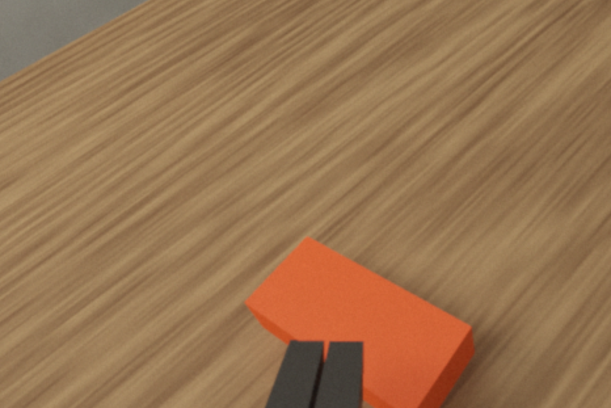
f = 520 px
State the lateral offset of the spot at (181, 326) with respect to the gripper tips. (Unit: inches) Left 2 in
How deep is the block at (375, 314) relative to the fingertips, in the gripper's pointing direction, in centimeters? Approx. 3 cm
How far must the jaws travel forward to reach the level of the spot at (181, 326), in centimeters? Approx. 5 cm
